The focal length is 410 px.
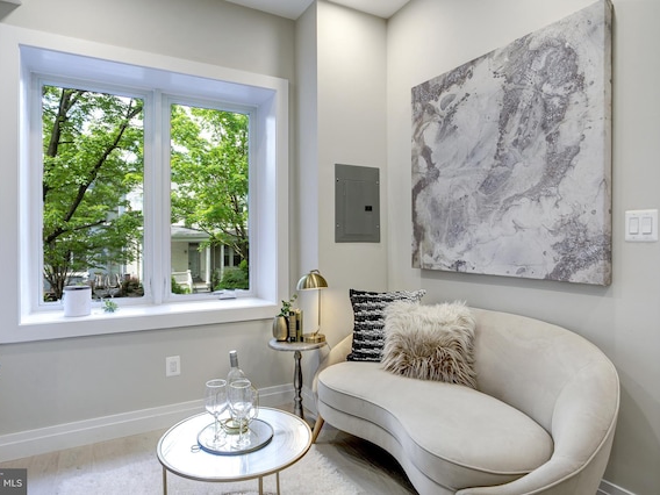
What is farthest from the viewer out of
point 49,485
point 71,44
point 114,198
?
point 114,198

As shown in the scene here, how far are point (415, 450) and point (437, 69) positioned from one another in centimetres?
226

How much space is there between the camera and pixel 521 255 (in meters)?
2.13

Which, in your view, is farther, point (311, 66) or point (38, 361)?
point (311, 66)

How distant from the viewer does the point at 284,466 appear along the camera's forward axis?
138 centimetres

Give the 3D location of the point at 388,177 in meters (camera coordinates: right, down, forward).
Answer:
(0.44, -0.53, 3.11)

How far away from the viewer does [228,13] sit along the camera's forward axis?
112 inches

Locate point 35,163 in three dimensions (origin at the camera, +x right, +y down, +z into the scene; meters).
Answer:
(-1.85, -0.53, 2.51)

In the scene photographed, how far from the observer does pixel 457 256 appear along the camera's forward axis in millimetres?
2494

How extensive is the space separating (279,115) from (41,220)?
1.72 metres

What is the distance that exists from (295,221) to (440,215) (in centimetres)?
106

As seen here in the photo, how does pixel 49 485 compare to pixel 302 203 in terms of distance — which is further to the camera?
pixel 302 203

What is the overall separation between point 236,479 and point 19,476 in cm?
140

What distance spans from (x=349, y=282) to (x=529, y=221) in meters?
1.28

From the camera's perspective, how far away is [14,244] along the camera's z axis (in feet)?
7.15

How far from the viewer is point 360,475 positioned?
2.05 meters

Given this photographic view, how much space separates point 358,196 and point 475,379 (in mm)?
1474

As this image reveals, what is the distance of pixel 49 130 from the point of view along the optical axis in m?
2.59

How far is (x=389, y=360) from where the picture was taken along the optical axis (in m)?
2.21

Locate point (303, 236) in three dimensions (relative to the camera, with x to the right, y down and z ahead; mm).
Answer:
(-194, -81, 2986)

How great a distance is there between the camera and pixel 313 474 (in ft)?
6.72

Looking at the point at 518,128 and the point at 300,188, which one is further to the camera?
the point at 300,188

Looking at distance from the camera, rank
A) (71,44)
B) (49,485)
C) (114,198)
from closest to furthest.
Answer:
(49,485)
(71,44)
(114,198)
